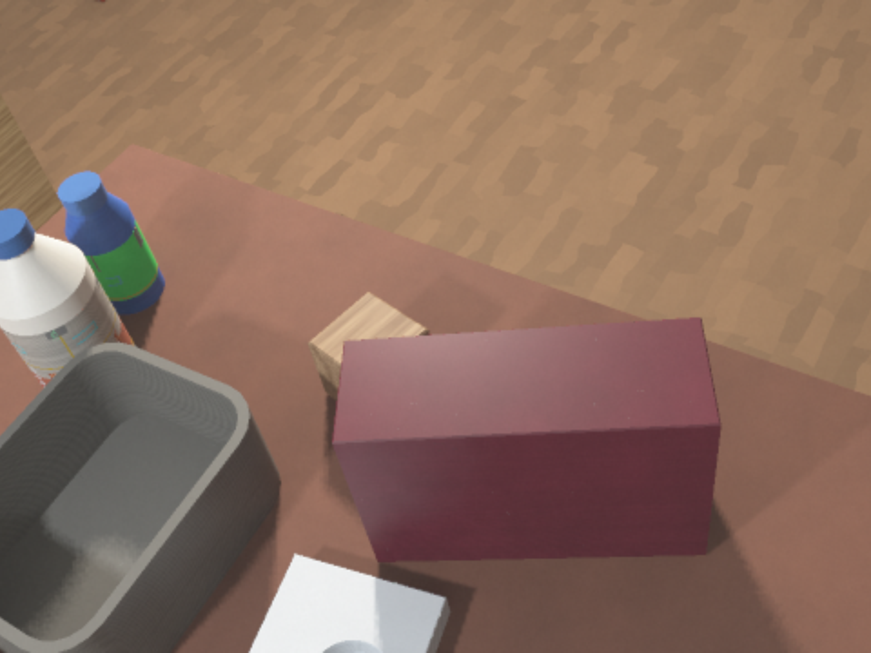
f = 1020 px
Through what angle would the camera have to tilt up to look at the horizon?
49°
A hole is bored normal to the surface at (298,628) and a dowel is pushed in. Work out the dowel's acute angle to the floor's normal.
0°
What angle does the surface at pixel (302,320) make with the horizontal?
0°
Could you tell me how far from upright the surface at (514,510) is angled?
0°
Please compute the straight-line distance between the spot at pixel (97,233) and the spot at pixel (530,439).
13.9 inches
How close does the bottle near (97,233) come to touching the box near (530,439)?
9.2 inches
